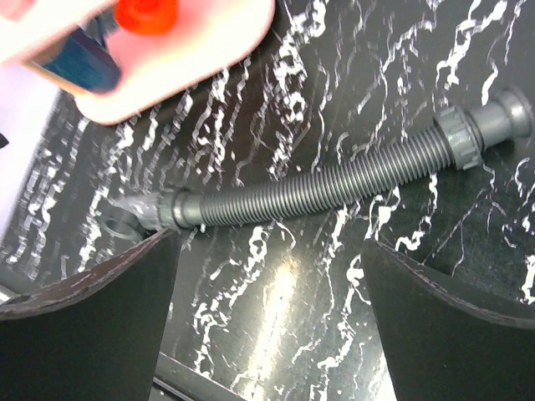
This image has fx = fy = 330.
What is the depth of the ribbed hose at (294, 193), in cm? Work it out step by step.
Real size: about 29.1 cm
Opposite edges: (204, 221), (449, 147)
Size in pixels = sqrt((449 - 204)^2 + (221 - 147)^2) = 256 px
Distance = focal length * real size / size in pixels = 330 * 29.1 / 256 = 37.5 cm
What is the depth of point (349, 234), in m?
0.384
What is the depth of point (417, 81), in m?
0.393
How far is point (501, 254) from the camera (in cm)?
32.2
